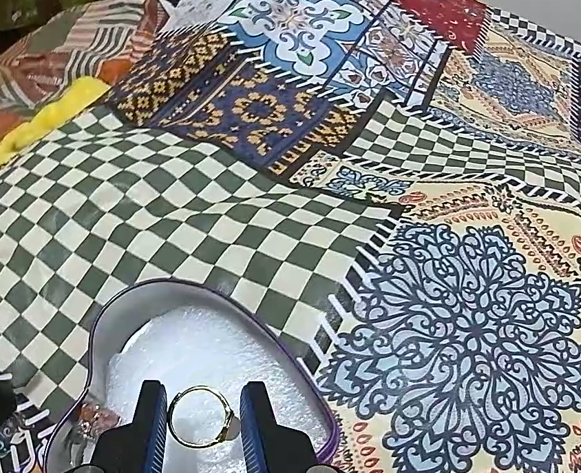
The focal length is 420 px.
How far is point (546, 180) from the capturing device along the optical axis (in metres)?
0.248

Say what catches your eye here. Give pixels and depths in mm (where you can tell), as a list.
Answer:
- heart-shaped tin [142, 296]: 160 mm
- gold ring [200, 416]

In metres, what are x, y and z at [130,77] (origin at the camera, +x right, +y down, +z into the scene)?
(-0.151, -0.164, 0.385)

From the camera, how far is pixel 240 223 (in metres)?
0.217

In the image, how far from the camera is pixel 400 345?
0.167m

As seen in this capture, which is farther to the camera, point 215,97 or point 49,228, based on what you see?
point 215,97

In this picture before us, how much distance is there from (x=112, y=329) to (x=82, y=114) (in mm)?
211

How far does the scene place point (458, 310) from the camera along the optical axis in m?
0.176

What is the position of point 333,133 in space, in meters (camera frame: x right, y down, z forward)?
(0.035, -0.079, 0.324)

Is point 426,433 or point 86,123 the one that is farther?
point 86,123

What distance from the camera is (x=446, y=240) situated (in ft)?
0.664

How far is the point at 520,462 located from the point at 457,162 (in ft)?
0.708

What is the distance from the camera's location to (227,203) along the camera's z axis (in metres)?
0.236

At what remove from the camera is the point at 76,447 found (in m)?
0.121

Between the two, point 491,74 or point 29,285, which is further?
point 491,74

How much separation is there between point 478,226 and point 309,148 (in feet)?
0.444

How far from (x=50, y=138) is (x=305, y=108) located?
7.81 inches

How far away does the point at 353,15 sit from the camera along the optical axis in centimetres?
38.8
